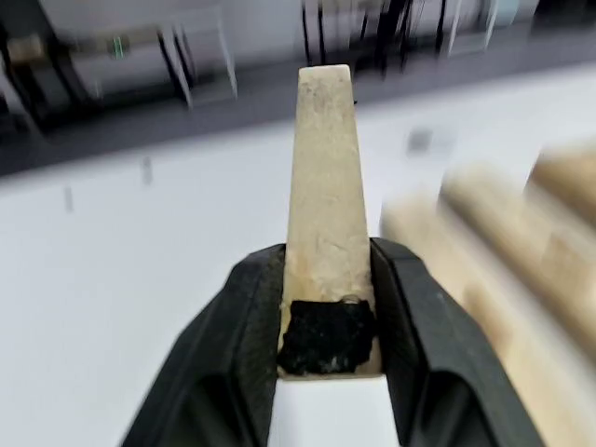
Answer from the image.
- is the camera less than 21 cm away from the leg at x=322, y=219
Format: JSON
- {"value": true}
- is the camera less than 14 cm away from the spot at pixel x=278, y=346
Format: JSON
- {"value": true}
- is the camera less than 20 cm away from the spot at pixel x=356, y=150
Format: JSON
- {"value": true}
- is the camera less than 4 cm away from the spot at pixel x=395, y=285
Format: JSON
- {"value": false}
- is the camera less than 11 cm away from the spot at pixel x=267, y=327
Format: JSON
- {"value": true}
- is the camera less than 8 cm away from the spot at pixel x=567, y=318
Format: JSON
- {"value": false}
